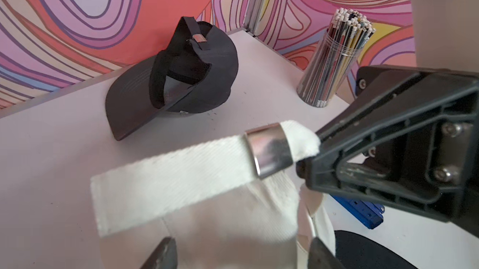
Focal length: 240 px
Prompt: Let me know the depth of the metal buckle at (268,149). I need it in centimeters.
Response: That's 9.7 cm.

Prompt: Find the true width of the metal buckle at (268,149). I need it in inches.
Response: 0.6 in

